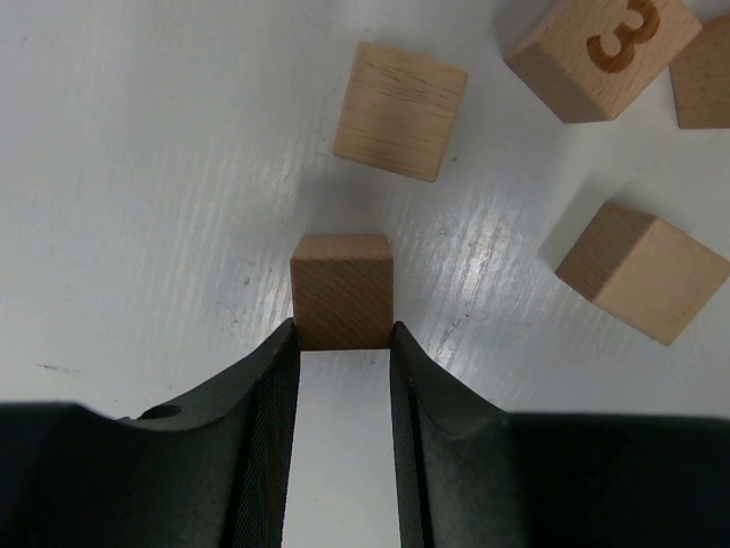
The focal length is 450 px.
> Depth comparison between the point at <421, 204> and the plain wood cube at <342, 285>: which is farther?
The point at <421, 204>
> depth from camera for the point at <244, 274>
16.2 cm
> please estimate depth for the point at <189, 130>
14.8 cm
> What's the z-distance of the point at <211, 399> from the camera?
8.3 cm
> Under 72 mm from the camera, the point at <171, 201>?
No
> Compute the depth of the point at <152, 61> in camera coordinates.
14.2 cm
